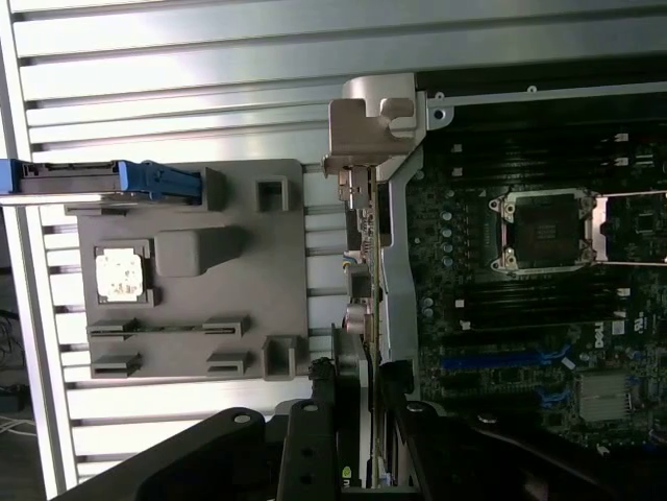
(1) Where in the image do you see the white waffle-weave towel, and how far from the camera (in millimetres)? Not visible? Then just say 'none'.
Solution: none
(2) I'd like the distance from the camera to pixel (93, 440). Use millimetres. Just the number.
Solution: 421
(3) How far is the motherboard located at (521, 314) from where the picture was taken? Use millimetres. Just the number. Not visible? Then just say 'none'.
Solution: 376
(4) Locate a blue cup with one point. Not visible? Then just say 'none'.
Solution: none
